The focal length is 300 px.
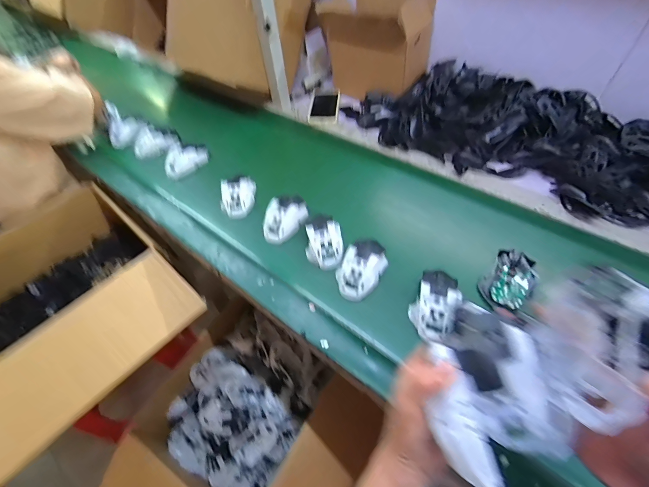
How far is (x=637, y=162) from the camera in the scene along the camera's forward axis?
0.559 metres

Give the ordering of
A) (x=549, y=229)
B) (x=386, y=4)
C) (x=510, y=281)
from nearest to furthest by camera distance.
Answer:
(x=510, y=281) → (x=549, y=229) → (x=386, y=4)

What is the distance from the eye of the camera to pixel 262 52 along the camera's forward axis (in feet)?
2.572

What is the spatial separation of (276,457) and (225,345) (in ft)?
1.022

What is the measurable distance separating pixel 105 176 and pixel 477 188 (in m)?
0.851

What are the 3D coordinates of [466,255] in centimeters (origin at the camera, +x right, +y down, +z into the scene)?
(29.8, 2.5, 64.1)

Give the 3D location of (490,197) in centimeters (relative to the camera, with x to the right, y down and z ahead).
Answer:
(33.1, -9.2, 60.7)

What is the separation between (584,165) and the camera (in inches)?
23.44

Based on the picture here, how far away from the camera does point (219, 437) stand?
2.359 ft

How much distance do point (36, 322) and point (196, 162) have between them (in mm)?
550

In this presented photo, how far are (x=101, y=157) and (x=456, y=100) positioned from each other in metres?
0.886

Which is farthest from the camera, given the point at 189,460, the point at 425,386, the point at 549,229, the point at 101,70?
the point at 101,70

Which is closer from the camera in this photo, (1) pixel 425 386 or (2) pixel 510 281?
(1) pixel 425 386

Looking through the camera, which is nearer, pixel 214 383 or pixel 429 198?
pixel 429 198

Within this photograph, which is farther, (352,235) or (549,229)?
(352,235)

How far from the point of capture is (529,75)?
1.081m

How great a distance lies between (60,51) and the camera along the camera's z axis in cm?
87.3

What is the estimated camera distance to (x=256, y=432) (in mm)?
704

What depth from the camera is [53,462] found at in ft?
3.257

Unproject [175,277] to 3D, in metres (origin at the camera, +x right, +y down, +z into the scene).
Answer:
(-0.319, 0.073, 0.653)

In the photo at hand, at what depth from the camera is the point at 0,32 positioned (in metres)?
1.432

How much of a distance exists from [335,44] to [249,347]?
2.872ft

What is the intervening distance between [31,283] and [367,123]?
98.7 centimetres
